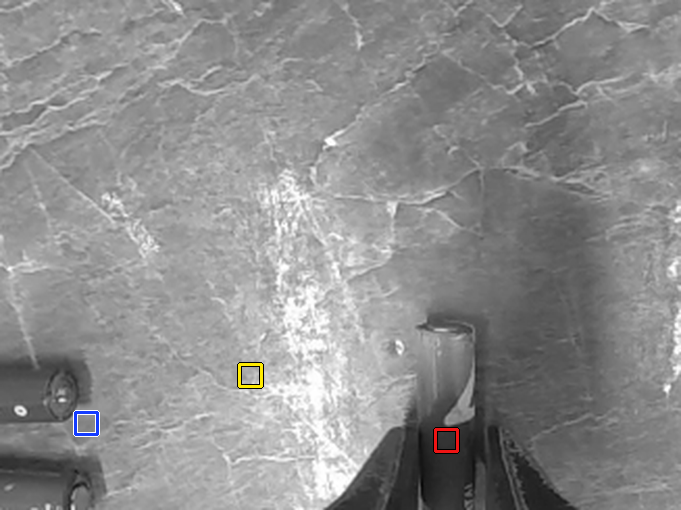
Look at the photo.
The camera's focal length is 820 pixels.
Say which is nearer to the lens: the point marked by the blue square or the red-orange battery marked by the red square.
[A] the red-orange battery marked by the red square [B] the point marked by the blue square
A
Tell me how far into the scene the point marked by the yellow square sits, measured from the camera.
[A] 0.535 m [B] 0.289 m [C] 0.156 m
C
